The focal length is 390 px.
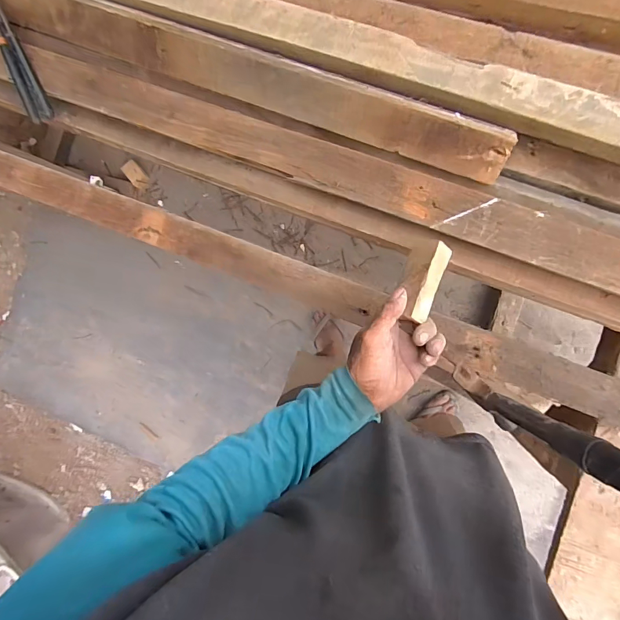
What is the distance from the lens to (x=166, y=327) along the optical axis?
56.09 inches

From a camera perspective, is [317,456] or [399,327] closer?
[317,456]

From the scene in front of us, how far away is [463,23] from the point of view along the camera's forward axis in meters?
0.482

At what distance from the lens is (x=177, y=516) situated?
0.337 m

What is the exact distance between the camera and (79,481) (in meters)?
1.495

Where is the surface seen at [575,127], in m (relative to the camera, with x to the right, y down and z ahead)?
(0.301, -0.206, 0.427)

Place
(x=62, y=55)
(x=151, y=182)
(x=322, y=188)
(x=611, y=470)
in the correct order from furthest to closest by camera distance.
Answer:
(x=151, y=182) → (x=62, y=55) → (x=322, y=188) → (x=611, y=470)

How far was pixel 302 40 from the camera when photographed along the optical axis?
48.6 centimetres

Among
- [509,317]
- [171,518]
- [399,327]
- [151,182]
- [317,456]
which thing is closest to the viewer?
[171,518]

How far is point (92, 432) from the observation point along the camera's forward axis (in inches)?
58.78

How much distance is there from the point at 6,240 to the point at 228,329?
3.196ft

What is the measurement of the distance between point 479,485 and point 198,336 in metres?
1.142

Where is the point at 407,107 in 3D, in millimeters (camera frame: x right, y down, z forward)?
(116, -241, 455)

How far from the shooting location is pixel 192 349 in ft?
4.629

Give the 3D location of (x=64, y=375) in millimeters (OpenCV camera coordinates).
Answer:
(-926, 246, 1520)

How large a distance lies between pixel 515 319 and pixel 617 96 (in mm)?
812

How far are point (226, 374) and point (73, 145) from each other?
1.013 m

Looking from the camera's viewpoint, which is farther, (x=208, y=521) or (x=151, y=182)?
(x=151, y=182)

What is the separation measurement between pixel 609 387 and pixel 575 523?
198mm

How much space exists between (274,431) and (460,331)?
281 millimetres

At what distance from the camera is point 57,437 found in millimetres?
1532

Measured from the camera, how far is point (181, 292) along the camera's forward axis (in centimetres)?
140.7

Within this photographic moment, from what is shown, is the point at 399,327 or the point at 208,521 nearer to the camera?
the point at 208,521
